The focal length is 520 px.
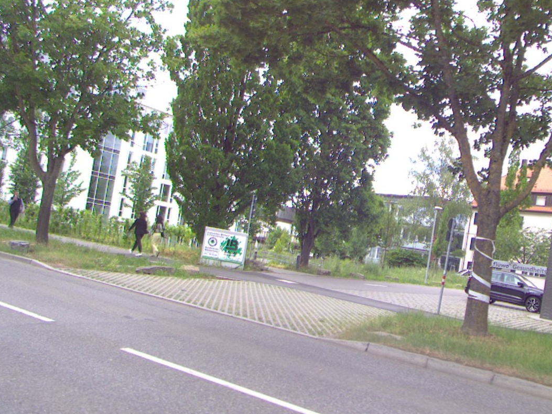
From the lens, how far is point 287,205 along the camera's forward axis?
2872 cm

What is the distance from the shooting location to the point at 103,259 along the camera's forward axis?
55.4 ft

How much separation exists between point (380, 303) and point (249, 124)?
9916mm

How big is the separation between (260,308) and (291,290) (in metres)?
5.35

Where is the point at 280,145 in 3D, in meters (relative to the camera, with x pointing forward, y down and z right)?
(24.92, -2.74, 0.31)

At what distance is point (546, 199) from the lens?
57291mm

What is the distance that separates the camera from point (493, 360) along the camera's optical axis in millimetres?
7042

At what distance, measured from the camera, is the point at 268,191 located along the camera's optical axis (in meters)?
22.8

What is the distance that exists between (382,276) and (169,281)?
18.9 meters

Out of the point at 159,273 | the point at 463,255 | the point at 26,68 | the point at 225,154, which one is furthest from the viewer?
the point at 463,255

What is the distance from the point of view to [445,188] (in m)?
54.7

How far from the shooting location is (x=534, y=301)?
830 inches

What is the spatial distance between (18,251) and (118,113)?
6.50m

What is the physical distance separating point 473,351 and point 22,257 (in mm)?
12525

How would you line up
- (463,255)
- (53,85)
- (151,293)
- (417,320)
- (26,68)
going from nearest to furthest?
1. (417,320)
2. (151,293)
3. (26,68)
4. (53,85)
5. (463,255)

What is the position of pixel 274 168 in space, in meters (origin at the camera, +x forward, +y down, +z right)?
(23.07, -1.61, 0.02)

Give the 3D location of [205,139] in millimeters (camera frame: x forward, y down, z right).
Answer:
(22957, -2715, -2834)

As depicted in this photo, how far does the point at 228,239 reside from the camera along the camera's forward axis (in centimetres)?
2156

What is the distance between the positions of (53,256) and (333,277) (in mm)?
13408

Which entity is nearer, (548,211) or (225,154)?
(225,154)

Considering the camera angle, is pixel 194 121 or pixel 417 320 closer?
pixel 417 320

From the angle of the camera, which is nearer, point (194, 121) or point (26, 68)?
point (26, 68)

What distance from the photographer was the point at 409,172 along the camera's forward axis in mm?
57075
